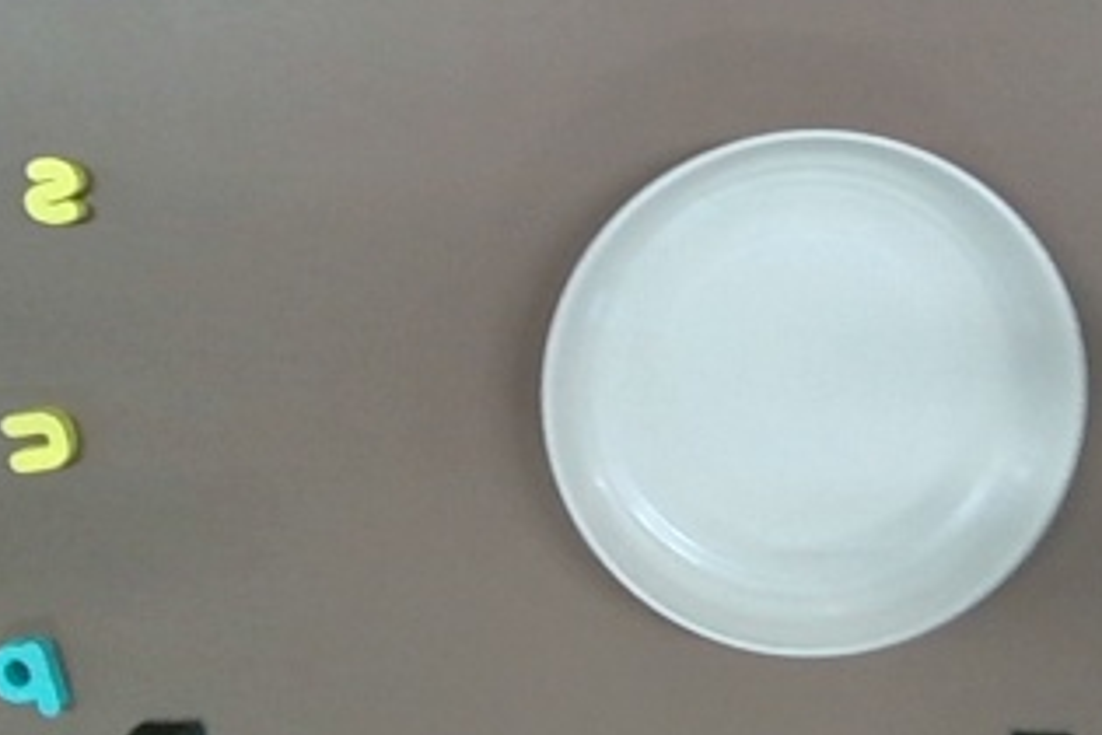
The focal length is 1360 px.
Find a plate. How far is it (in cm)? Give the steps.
Location: (820, 369)
Edge pixels: (544, 392), (1086, 392)
Apparent size = 1086 - 544 = 542 px
Physical size: about 19.9 cm
Distance from the camera = focal length * physical size / apparent size = 1360 * 19.9 / 542 = 49.9 cm
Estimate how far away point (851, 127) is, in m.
0.505
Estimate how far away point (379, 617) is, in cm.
53.6
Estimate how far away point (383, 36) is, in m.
0.501
